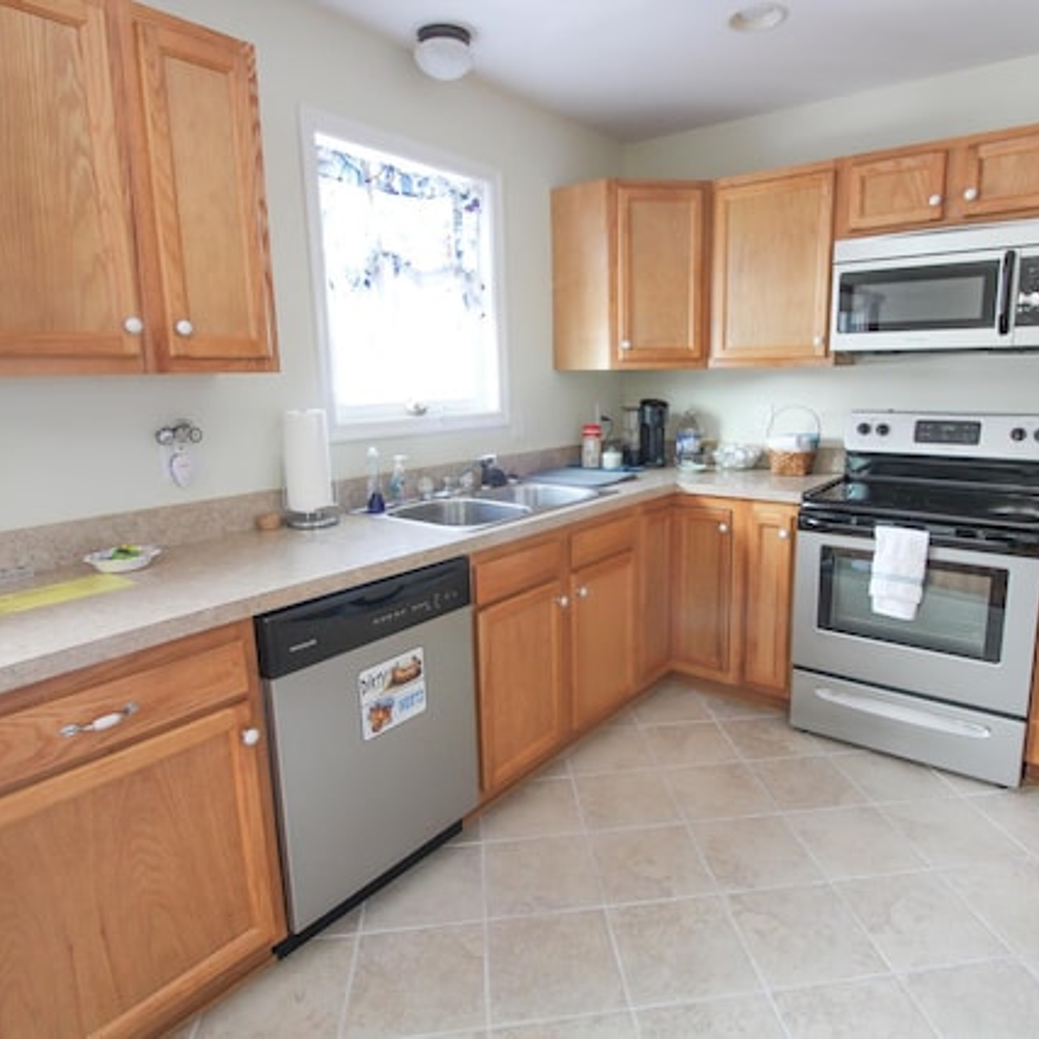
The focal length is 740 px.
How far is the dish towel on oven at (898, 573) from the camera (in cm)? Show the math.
Endpoints: (901, 526), (891, 619)
True size ≈ 30.8 cm
Size in the image = sqrt((901 - 891)^2 + (619 - 526)^2) = 94 px
Distance = focal length * true size / size in the image = 740 * 30.8 / 94 = 242.5 cm
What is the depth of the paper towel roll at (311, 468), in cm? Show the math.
Endpoints: (303, 409), (311, 514)
True size ≈ 30.8 cm
Size in the image = sqrt((311 - 303)^2 + (514 - 409)^2) = 105 px
Distance = focal length * true size / size in the image = 740 * 30.8 / 105 = 217.1 cm
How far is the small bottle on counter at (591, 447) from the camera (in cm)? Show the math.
Endpoints: (592, 421), (590, 468)
True size ≈ 21.5 cm
Size in the image = sqrt((592 - 590)^2 + (468 - 421)^2) = 47 px
Distance = focal length * true size / size in the image = 740 * 21.5 / 47 = 338.5 cm
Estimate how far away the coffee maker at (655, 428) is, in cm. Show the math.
Endpoints: (652, 398), (652, 467)
True size ≈ 32.1 cm
Size in the image = 467 - 398 = 69 px
Distance = focal length * true size / size in the image = 740 * 32.1 / 69 = 344.3 cm
